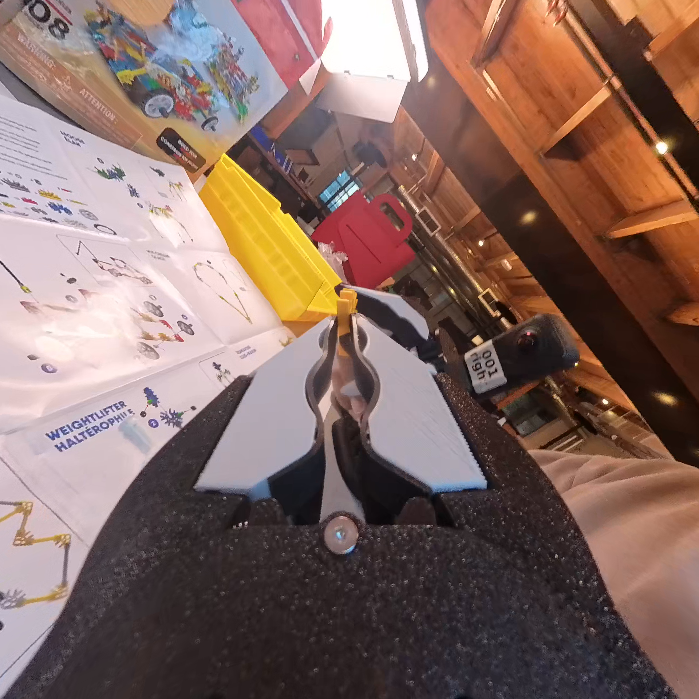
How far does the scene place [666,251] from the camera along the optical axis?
3163 millimetres

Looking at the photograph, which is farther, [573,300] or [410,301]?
[573,300]

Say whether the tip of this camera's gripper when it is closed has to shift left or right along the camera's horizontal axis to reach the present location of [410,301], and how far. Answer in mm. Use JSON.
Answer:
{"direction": "right", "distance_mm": 46}

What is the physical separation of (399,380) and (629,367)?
5141mm

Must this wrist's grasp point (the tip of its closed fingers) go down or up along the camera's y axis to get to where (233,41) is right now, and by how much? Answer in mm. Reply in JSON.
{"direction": "up", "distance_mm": 397}

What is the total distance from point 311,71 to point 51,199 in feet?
1.98

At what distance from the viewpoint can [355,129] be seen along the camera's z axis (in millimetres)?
4933

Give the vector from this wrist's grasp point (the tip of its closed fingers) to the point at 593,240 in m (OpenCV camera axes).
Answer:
(2.885, -1.276, 3.318)

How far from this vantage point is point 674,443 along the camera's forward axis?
12.499 ft

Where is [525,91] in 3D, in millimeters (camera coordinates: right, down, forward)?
(1962, -2886, 3276)

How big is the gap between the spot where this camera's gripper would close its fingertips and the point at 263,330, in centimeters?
28.8

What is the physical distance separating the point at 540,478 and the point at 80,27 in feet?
1.92

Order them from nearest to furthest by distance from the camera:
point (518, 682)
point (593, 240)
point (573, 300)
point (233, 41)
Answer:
point (518, 682)
point (233, 41)
point (593, 240)
point (573, 300)

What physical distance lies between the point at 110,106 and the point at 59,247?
28.3 centimetres

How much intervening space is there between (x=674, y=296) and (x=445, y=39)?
394.0 centimetres

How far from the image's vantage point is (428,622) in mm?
42

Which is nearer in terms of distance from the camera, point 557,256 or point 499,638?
point 499,638

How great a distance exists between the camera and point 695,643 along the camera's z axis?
0.16 metres

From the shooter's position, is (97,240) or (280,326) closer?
(97,240)

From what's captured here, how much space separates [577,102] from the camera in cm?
286.8

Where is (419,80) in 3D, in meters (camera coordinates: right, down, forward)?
(0.120, -0.461, 0.503)

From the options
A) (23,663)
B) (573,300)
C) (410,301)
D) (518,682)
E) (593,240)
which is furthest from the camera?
(573,300)

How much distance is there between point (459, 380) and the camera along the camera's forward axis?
9.63 inches

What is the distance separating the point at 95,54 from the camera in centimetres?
34.2

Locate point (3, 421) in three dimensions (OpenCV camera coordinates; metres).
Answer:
(-0.159, 0.033, 0.135)

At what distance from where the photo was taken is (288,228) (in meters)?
0.68

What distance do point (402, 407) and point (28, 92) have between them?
0.54m
